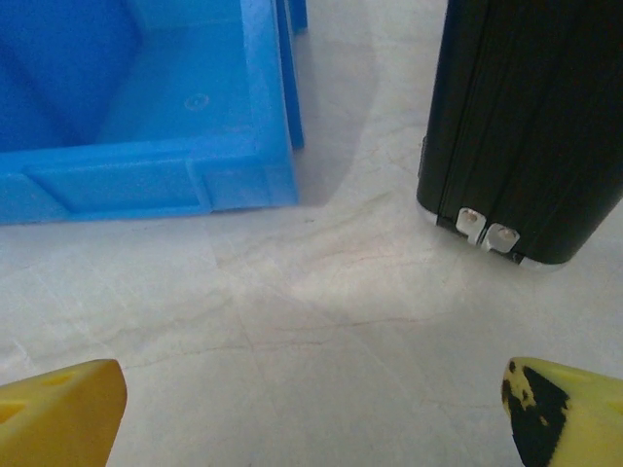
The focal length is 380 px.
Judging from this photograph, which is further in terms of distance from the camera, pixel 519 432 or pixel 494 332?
pixel 494 332

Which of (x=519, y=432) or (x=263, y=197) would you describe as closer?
(x=519, y=432)

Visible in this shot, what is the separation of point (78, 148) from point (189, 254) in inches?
2.65

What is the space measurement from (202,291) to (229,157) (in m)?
0.066

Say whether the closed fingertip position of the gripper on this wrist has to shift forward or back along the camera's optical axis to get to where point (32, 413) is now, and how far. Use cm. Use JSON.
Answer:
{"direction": "back", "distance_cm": 2.7}

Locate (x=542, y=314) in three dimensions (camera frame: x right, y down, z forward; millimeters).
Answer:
(96, 33, 154)

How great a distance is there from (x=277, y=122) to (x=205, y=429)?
11.9 centimetres

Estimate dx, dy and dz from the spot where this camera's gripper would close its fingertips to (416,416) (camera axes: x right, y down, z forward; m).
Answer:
(0.038, 0.031, 0.045)

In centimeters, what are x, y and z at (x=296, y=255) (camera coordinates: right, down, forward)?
(-0.5, 1.0, 18.4)

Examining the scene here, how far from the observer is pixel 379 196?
0.199 m

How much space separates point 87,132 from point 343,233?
182 mm

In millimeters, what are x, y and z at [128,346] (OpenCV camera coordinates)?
(-78, 49, 166)

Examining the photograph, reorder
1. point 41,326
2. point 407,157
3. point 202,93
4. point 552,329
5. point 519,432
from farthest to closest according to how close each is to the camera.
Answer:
point 202,93 > point 407,157 > point 41,326 > point 552,329 > point 519,432

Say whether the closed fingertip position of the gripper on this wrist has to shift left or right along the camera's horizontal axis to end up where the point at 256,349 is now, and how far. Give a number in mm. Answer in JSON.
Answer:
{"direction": "left", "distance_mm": 23}

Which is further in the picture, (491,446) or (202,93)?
(202,93)

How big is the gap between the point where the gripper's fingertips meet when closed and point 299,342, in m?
0.067

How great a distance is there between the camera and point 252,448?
13.8cm

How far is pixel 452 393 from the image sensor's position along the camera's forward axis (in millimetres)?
141

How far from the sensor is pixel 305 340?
159 mm

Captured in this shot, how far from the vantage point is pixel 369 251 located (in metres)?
0.181

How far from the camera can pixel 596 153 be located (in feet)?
0.340

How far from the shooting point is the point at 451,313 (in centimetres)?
15.9

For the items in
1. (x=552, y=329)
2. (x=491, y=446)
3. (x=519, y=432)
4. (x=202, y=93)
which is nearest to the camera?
(x=519, y=432)

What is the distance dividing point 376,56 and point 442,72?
173 mm

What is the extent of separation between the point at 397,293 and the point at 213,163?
9.5cm

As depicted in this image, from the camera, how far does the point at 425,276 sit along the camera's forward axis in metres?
0.170

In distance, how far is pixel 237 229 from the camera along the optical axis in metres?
0.197
